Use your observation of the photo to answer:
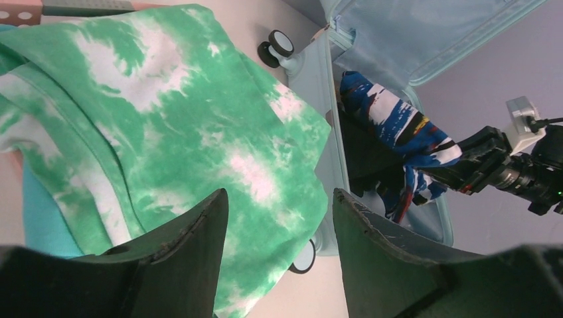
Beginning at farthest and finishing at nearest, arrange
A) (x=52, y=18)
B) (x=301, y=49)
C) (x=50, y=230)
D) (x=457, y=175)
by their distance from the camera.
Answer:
(x=301, y=49) → (x=457, y=175) → (x=52, y=18) → (x=50, y=230)

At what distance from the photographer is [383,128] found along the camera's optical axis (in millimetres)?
478

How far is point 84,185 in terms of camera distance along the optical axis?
18.5 cm

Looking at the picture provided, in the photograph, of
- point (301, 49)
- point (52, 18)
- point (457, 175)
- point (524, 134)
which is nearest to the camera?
point (52, 18)

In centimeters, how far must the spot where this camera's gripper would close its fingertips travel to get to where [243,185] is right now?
12.2

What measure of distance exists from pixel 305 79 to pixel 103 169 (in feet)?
1.32

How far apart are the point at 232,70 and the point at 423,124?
313 millimetres

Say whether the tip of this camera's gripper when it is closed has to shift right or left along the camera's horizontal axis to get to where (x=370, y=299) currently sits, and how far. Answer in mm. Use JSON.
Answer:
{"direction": "right", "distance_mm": 28}

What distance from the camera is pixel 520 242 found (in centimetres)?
68.2

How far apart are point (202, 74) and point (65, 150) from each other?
14.3cm

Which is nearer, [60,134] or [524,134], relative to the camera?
[60,134]

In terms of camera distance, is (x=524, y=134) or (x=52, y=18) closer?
(x=52, y=18)

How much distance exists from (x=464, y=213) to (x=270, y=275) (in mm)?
731

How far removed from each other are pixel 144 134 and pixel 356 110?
0.37 metres

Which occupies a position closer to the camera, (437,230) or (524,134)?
(524,134)

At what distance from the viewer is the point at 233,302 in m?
0.22

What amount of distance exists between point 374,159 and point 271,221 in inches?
11.96

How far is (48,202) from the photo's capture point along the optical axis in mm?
182

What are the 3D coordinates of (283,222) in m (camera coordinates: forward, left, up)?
(0.278, 0.000, -0.061)

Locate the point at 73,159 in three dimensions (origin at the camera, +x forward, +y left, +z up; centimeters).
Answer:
(18.6, 13.8, 0.1)

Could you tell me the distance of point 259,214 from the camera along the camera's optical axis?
0.27 meters

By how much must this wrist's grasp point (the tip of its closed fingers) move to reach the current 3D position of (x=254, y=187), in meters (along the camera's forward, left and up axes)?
(0.121, 0.025, -0.008)

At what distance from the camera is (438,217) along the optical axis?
26.60 inches

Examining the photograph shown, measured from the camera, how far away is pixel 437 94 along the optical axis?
0.85m

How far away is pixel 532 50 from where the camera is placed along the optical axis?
699 mm

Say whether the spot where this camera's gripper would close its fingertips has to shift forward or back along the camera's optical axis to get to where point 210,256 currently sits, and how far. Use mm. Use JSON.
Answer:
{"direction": "back", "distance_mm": 39}

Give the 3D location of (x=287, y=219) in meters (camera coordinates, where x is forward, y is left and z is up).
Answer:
(0.282, -0.004, -0.059)
